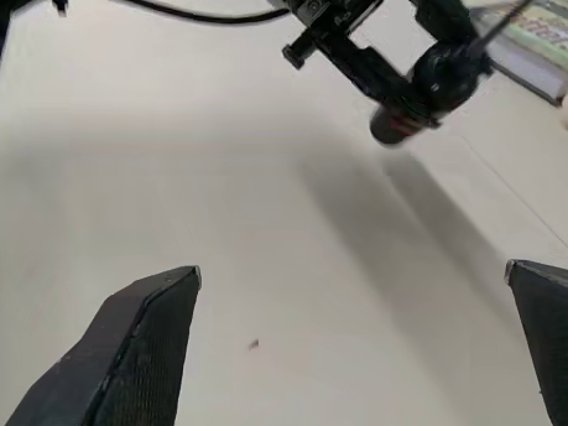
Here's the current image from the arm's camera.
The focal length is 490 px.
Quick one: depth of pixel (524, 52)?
Around 19.9 inches.

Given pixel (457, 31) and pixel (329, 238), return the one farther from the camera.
Pixel (329, 238).

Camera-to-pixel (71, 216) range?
Around 14.1 inches.

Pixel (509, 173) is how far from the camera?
Around 15.7 inches.

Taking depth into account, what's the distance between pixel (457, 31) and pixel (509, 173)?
Around 7.4 inches.

